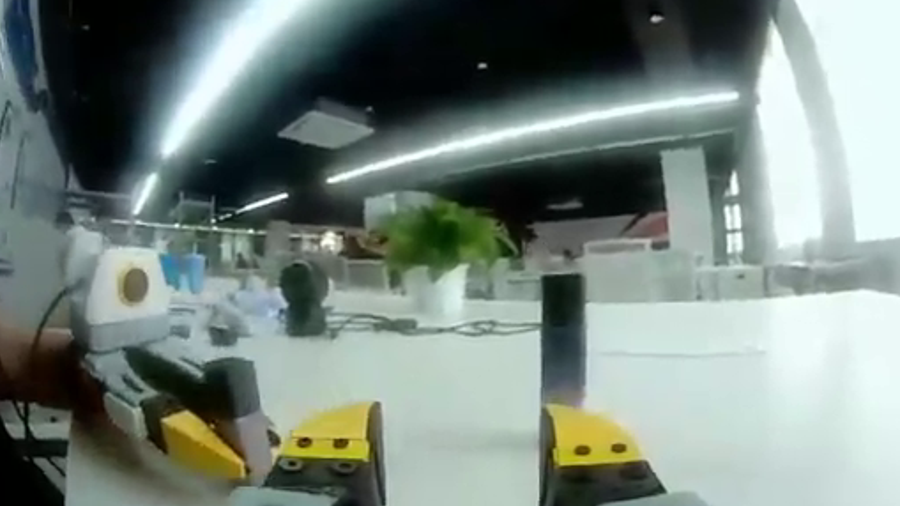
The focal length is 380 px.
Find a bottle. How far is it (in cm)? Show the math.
Pixel: (561, 340)
Opposite edges: (541, 338), (586, 338)
Size in the image = 586 − 541 = 45 px
Physical size ≈ 2.9 cm
Distance from the camera = focal length × physical size / size in the image = 380 × 2.9 / 45 = 24.5 cm
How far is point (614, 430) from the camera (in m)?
0.086
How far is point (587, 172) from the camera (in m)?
5.004
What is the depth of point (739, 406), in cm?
23.7
